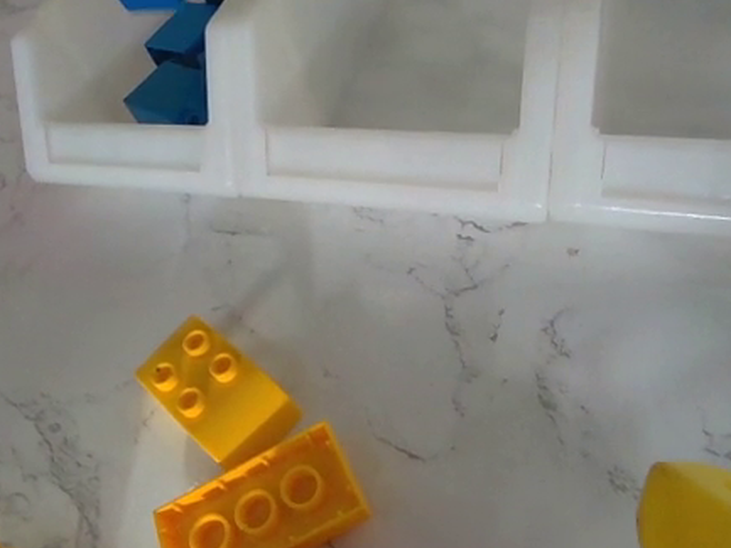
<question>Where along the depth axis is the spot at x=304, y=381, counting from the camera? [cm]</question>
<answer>It's 24.2cm away.</answer>
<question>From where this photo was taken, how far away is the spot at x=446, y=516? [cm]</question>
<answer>Estimated at 20.5cm.</answer>
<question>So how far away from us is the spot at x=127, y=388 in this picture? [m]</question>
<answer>The spot at x=127, y=388 sits about 0.259m away.</answer>
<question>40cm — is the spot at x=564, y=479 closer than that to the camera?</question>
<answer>Yep</answer>
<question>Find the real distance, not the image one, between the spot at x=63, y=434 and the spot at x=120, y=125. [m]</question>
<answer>Somewhere around 0.132m.</answer>
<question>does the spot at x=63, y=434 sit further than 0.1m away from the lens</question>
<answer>Yep</answer>
